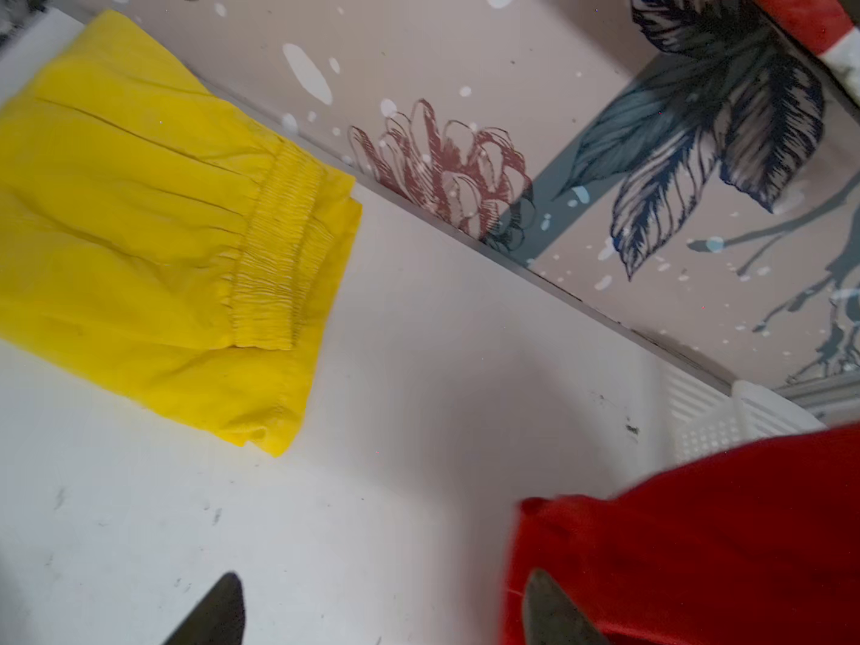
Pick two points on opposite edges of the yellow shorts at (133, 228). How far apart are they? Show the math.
Physical size ~ 26.7 cm
Endpoints: (73, 373), (196, 79)
Apparent size = sqrt((196 - 73)**2 + (373 - 79)**2) = 319 px
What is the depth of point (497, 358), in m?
0.490
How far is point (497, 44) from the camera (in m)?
0.388
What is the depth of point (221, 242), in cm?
34.2
